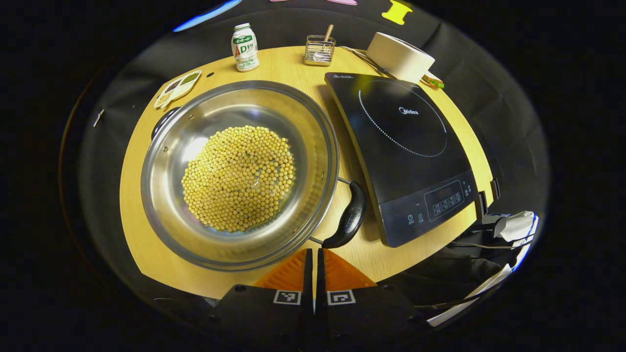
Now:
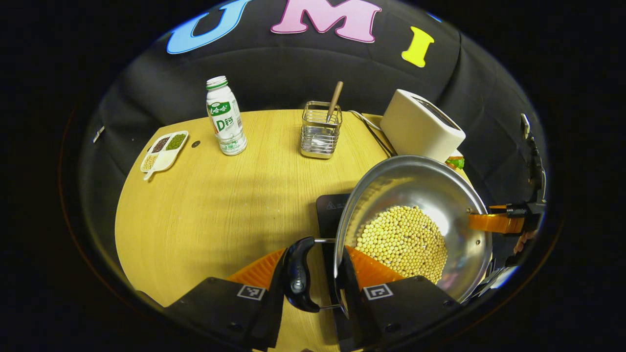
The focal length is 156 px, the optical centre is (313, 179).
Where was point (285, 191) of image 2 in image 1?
[298, 82]
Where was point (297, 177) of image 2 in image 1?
[305, 76]
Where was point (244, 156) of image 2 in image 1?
[259, 70]
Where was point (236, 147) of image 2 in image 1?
[252, 64]
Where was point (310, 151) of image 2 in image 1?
[313, 60]
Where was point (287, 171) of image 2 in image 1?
[297, 73]
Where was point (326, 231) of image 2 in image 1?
[336, 88]
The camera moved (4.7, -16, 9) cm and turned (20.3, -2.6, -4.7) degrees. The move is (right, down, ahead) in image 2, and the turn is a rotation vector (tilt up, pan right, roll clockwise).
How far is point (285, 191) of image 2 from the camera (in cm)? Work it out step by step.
Match in image 1: (298, 82)
Lens distortion: too large to triangulate
Depth ~ 27.5 cm
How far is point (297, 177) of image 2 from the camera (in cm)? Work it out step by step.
Match in image 1: (305, 76)
Lens distortion: too large to triangulate
Depth ~ 29.9 cm
